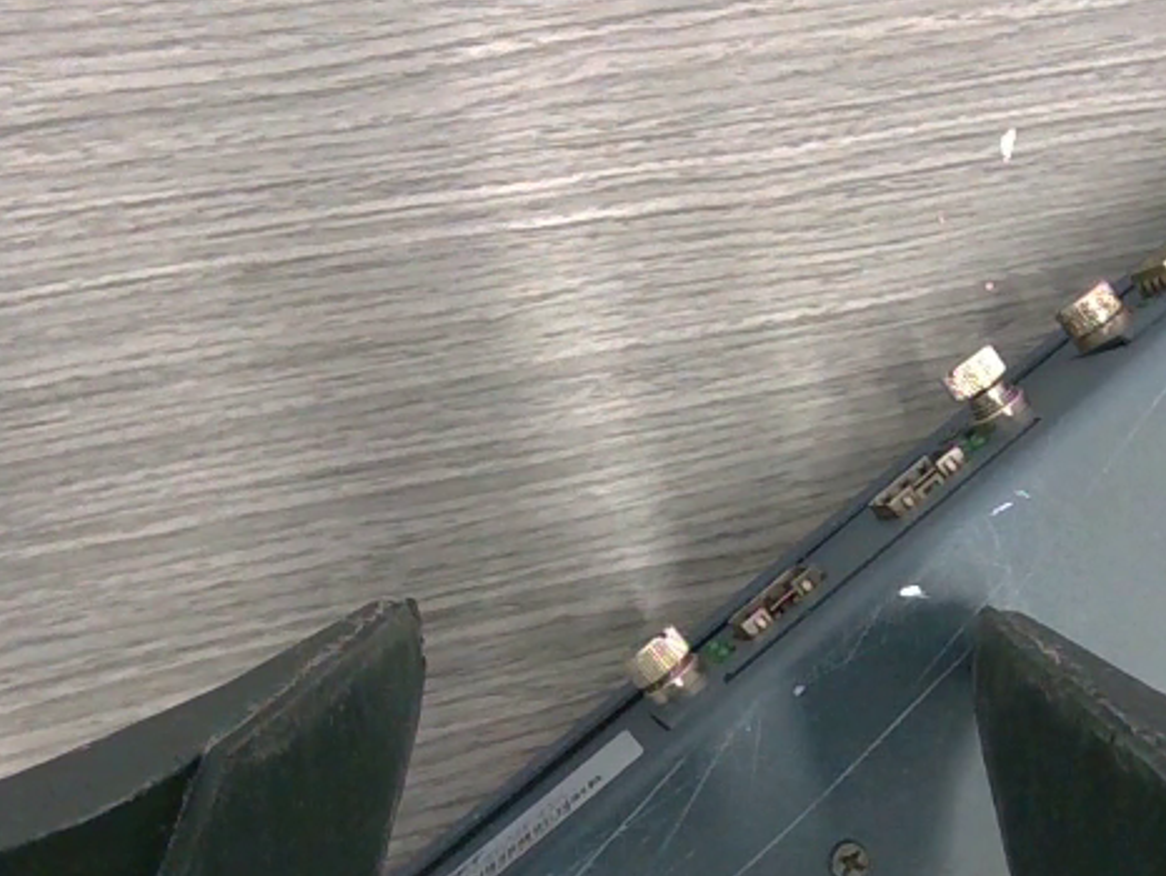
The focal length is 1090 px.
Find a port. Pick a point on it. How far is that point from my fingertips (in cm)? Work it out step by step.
Where the fingertips would meet: at (696, 633), depth ≈ 14.9 cm
Port: at (789, 589), depth ≈ 17.0 cm
Forward = object depth - fingertip depth = 17.0 - 14.9 = 2.1 cm
Right of the fingertips ≈ 1.4 cm
Down from the fingertips ≈ -0.4 cm
Total distance = √(forward² + right² + down²) = √(2.1² + 1.4² + (-0.4)²) = 2.6 cm
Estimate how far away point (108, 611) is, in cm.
17.0
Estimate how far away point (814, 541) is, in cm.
19.1
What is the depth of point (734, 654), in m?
0.159
